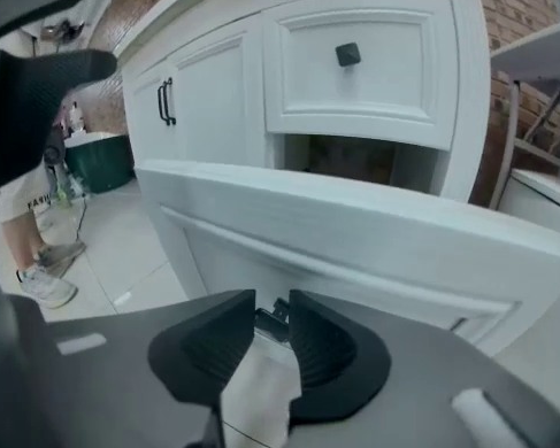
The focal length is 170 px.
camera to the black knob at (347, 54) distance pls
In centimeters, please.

15.7

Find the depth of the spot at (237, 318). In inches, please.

3.6

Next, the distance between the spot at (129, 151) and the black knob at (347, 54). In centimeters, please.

222.6

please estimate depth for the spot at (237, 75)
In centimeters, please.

24.7

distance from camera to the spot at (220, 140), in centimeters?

33.7

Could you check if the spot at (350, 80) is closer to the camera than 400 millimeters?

yes

